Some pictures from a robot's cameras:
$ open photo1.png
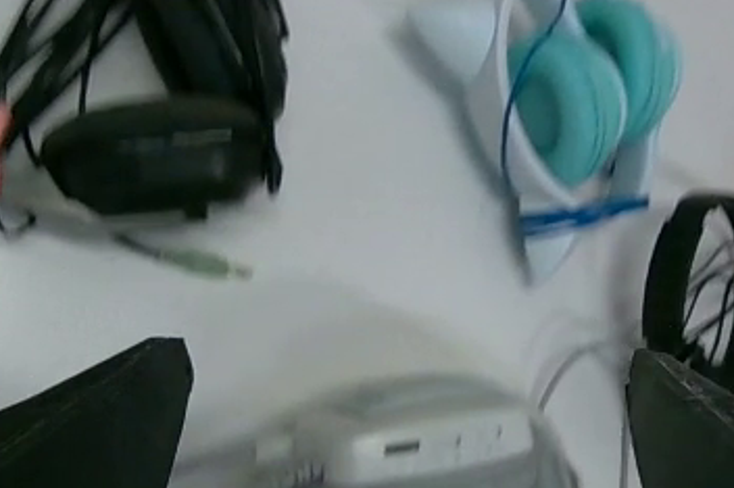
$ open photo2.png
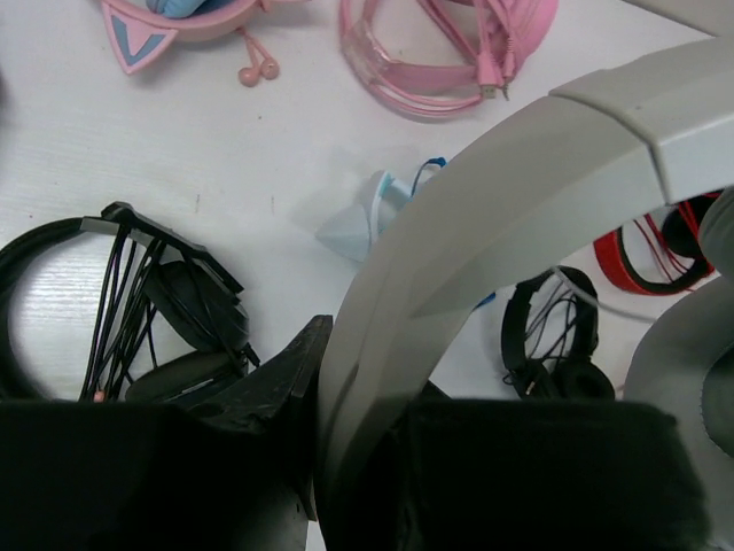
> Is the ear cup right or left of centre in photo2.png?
left
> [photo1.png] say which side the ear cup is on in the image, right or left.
right
